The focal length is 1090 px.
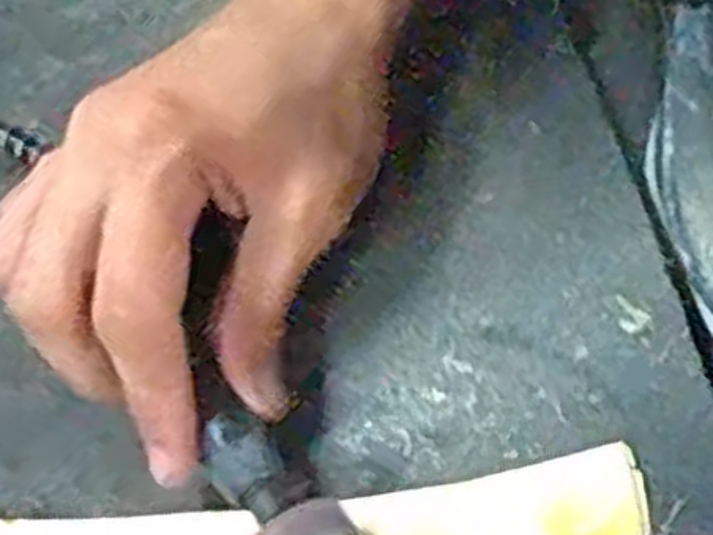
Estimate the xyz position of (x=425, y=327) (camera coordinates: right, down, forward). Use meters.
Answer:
(0.023, 0.019, 0.350)

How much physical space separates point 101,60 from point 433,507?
23.0cm

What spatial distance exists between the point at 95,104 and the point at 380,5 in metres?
0.089

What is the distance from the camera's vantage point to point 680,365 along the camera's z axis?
32.4 cm

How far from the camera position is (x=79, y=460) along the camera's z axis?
1.166 feet

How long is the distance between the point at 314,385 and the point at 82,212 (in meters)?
0.088

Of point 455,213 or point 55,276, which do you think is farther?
point 455,213

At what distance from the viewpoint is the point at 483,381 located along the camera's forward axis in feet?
1.103

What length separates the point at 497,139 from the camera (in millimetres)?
374

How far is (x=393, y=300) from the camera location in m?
0.357

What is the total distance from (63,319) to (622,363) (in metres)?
0.161

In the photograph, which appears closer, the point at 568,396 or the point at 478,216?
the point at 568,396

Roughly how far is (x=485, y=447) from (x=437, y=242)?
0.074 meters

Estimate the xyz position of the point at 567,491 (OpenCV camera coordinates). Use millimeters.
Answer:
(61, 65, 308)

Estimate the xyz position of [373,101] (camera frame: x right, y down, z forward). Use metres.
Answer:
(0.006, -0.051, 0.339)

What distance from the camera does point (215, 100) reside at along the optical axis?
31.4 cm

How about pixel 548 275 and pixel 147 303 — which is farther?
pixel 548 275

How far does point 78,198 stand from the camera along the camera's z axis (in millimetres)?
316

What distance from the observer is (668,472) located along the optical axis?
0.308 meters

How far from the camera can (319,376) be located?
0.350 m

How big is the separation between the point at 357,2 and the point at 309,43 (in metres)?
0.022
